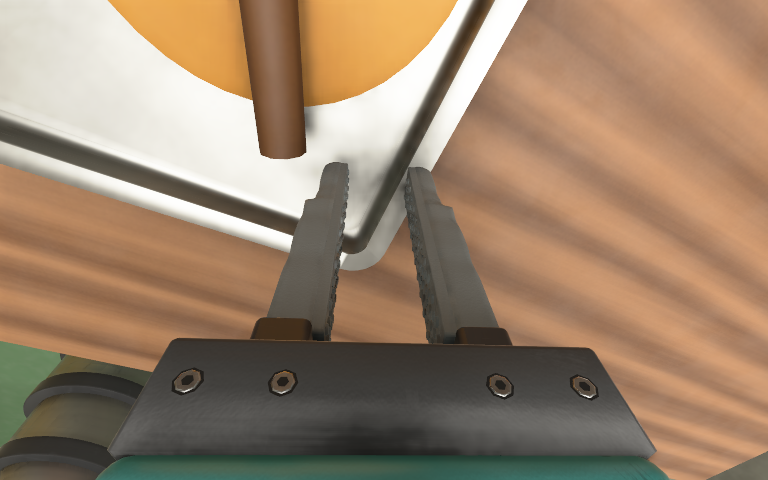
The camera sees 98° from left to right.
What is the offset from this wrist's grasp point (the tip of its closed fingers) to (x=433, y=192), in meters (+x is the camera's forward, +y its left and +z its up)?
(-0.024, -0.024, -0.009)

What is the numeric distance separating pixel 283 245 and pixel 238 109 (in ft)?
0.23

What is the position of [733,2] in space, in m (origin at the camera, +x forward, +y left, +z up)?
(0.148, -0.153, 0.104)

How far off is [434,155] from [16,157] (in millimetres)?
185

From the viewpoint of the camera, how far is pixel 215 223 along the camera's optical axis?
6.78 inches

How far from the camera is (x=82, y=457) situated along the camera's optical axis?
12.37 inches

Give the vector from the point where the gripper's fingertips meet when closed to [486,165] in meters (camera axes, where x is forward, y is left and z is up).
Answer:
(0.018, -0.059, 0.011)

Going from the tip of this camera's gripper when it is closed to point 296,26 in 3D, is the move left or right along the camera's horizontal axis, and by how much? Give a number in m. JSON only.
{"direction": "left", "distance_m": 0.028}

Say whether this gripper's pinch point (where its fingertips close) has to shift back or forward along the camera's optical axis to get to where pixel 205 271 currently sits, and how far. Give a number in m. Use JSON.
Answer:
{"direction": "forward", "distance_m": 0.045}

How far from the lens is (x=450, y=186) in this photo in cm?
18.9

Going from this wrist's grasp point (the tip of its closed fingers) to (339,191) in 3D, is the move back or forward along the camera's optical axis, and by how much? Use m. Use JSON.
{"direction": "back", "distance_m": 0.030}

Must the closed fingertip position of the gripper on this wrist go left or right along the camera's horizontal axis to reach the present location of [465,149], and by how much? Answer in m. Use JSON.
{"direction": "right", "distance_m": 0.046}

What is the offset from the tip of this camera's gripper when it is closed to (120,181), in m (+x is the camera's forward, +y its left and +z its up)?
(-0.009, 0.119, -0.002)

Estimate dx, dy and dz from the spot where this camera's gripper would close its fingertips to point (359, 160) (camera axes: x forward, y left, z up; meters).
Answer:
(0.008, 0.009, 0.012)

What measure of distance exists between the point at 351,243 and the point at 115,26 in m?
0.14

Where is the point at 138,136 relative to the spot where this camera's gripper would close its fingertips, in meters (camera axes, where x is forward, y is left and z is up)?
(-0.005, 0.113, 0.020)

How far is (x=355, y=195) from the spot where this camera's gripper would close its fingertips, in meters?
0.02

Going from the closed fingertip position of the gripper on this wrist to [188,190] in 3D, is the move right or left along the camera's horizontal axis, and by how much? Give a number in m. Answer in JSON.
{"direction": "left", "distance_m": 0.096}

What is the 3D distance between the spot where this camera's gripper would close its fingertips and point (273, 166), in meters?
0.05

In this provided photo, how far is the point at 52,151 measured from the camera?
151mm
